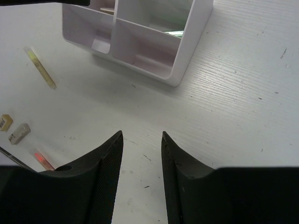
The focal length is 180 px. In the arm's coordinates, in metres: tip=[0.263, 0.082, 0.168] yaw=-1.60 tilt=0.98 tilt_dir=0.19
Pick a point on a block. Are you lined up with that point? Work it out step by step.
Block: pixel (19, 134)
Spot straight below the gripper: (175, 130)
Gap right in the picture ~ -0.338 m
Gap up in the picture ~ -0.014 m
Picture right, in the arm's axes = (cos(yaw), sin(yaw)) = (cos(-1.60), sin(-1.60)) = (-0.029, -1.000)
Picture up, in the arm's axes = (-sin(yaw), cos(yaw)) = (1.000, -0.029)
Move = gap right * picture right + gap up * picture up = -0.338 * (-0.029, -1.000) + (-0.014) * (1.000, -0.029) = (-0.004, 0.338) m
Goal = tip + move = (0.263, 0.082) + (-0.004, 0.338) = (0.259, 0.420) m
Length of the move = sqrt((-0.004)**2 + 0.338**2) = 0.338 m
Lined up (within 0.02 m)? 0.338 >= 0.02, so no
